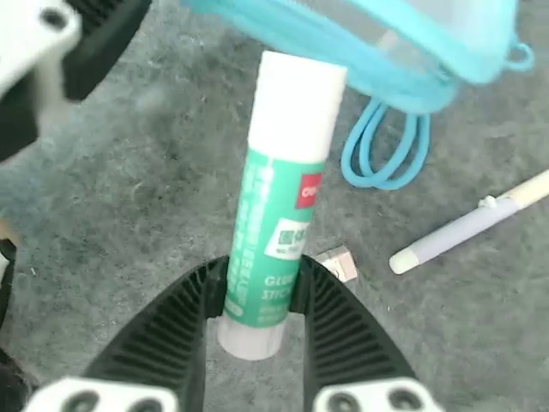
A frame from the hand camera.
> Which is nearer to the camera, would you say: the pale pen located at (x=468, y=227) or the green-and-white glue stick located at (x=282, y=196)?
The green-and-white glue stick
> Does the green-and-white glue stick located at (x=282, y=196) have a width larger than 0.05 m?
No
